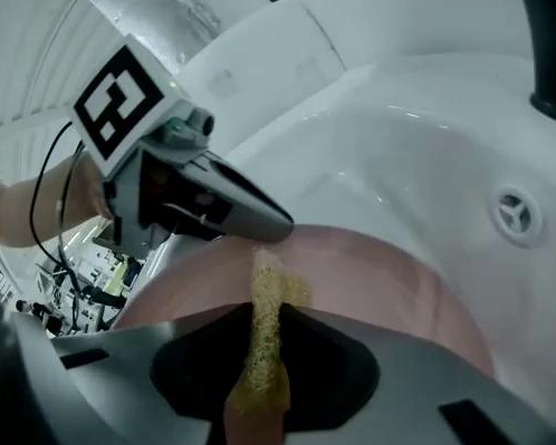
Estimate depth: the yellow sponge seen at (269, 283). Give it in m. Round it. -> Roughly 0.11 m
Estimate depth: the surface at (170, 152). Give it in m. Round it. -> Roughly 0.09 m
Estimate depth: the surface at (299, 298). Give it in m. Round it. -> Roughly 0.12 m
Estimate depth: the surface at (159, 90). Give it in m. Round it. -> Roughly 0.06 m
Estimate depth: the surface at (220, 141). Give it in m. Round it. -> Roughly 0.37 m
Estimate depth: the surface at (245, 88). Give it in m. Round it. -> Roughly 0.31 m
